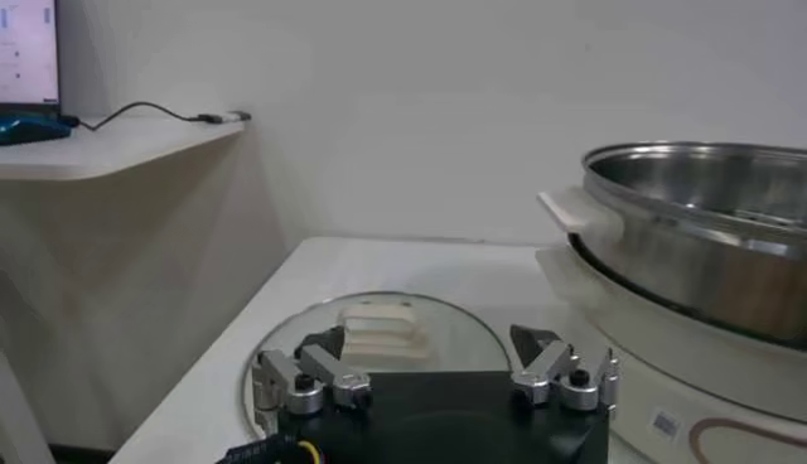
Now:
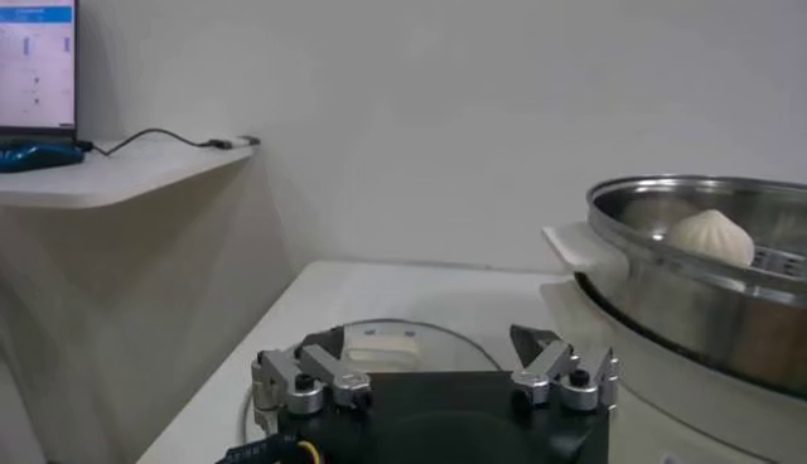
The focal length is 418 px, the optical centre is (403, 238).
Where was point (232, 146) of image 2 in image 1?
[222, 121]
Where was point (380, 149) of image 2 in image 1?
[373, 122]
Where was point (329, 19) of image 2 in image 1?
out of view
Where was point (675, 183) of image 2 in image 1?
[669, 150]
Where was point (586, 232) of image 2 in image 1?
[582, 195]
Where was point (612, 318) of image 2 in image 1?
[607, 279]
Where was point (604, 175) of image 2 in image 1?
[598, 143]
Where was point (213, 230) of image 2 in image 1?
[206, 208]
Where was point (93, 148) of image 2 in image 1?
[80, 123]
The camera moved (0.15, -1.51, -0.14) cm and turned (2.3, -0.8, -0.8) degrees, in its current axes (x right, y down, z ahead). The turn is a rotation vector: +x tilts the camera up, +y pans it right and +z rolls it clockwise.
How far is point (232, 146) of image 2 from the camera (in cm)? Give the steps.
Match in image 1: (222, 121)
Lens distortion: small
Without the rotation = (222, 121) rotated by (-2.3, 0.8, 0.8) degrees = (232, 137)
Shift in y = 137 - 146 = -9 px, too small to triangulate
Estimated depth ≈ 69.0 cm
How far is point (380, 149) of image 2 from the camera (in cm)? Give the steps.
Match in image 1: (373, 122)
Lens distortion: small
Without the rotation = (373, 122) rotated by (-2.3, 0.8, 0.8) degrees = (381, 140)
Shift in y = 140 - 149 = -9 px, too small to triangulate
Estimated depth ≈ 72.0 cm
